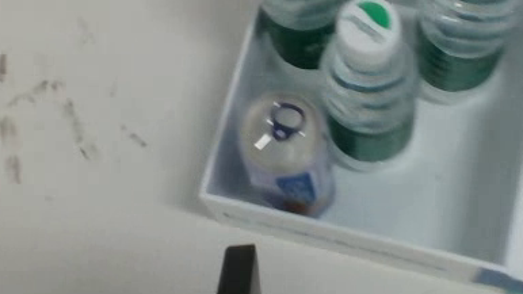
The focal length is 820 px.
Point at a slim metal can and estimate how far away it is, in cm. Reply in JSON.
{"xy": [282, 132], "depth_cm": 46.2}
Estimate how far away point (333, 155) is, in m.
0.584
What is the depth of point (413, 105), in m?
0.498
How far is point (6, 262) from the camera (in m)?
0.588
